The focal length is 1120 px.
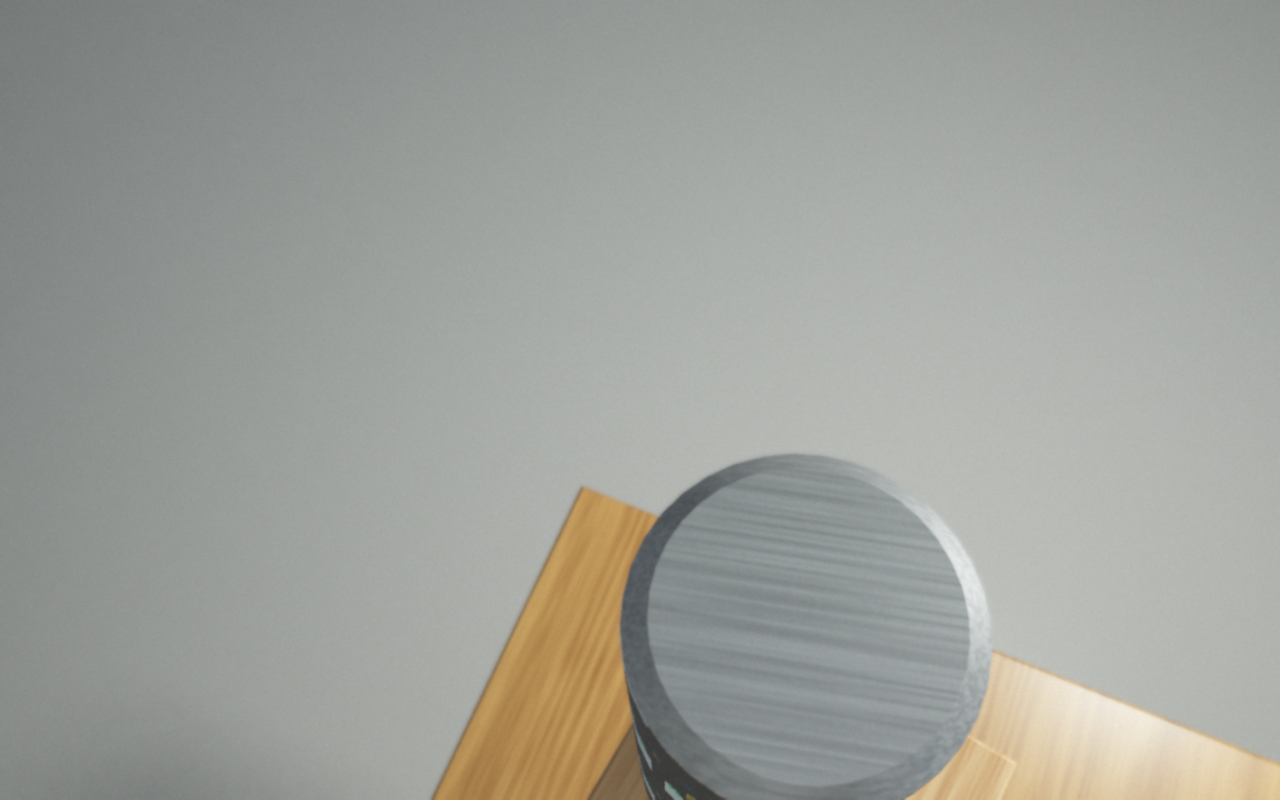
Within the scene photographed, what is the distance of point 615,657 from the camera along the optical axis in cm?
56.0

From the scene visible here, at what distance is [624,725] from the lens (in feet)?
1.791

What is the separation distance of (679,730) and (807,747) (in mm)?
17

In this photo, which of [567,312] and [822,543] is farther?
[567,312]

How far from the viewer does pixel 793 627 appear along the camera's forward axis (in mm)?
156

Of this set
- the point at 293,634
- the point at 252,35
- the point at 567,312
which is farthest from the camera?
the point at 252,35

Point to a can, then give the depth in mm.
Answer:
(801, 637), 156 mm

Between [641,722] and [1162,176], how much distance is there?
1.454m

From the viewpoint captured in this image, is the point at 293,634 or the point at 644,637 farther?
the point at 293,634

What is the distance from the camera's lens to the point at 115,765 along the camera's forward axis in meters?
1.136

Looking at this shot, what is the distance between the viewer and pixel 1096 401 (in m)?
1.285

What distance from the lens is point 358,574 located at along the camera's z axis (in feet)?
3.990

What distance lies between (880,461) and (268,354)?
728mm

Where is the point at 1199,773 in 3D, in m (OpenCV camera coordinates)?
(0.265, 0.177, 0.530)

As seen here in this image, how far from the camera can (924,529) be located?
16.2 centimetres

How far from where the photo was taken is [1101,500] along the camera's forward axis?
4.046 ft

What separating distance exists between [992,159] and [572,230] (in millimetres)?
545

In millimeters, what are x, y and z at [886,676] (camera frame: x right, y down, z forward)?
(34, 38, 153)
